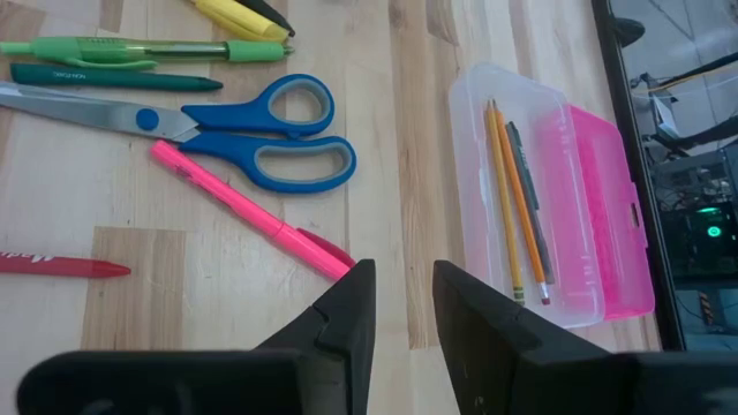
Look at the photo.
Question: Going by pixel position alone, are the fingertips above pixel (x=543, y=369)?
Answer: yes

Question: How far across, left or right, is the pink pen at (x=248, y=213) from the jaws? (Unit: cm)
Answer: left: 7.6 centimetres

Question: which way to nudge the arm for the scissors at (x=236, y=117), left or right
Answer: left

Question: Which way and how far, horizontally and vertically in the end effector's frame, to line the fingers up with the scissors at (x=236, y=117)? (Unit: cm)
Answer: left: 8.4 centimetres / up: 3.1 centimetres

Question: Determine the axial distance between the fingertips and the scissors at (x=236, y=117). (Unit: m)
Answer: 0.114 metres

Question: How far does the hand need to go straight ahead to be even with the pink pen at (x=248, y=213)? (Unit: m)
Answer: 0.090 metres

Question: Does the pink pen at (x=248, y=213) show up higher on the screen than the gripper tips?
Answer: yes

